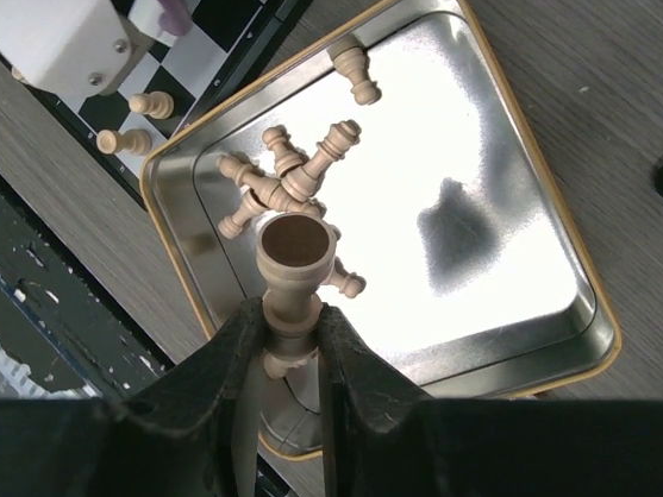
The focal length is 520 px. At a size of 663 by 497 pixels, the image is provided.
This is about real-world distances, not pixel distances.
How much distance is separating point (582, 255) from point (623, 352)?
89mm

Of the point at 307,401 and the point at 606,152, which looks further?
the point at 307,401

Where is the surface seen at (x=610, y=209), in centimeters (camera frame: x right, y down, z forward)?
(13.6, -1.9, 26.1)

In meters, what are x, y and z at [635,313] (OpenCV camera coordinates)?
(0.152, 0.033, 0.265)

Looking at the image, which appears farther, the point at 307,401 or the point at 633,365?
the point at 307,401

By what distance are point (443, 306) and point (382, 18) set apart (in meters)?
0.151

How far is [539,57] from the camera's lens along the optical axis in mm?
258

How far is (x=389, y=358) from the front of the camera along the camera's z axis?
0.995 ft

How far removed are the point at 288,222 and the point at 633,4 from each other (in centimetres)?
21.9

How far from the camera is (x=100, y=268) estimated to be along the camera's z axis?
361 mm

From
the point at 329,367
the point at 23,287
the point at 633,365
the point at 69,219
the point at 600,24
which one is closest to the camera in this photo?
the point at 329,367

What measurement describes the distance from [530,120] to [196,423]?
24.6 cm

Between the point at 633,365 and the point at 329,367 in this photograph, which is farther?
the point at 633,365

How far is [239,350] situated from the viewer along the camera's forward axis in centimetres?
10.5

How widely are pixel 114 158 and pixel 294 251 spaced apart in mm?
251

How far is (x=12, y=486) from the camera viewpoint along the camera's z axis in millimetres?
30

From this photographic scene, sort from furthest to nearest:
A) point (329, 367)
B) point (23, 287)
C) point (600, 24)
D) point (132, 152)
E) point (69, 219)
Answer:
point (23, 287)
point (69, 219)
point (132, 152)
point (600, 24)
point (329, 367)

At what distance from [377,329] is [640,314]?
134 mm

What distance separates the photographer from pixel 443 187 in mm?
278

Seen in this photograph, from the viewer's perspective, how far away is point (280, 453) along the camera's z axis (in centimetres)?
27.2

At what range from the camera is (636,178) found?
0.255 meters

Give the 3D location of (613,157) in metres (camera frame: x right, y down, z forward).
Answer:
(0.136, -0.044, 0.256)

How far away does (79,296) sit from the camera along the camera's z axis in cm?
37.1
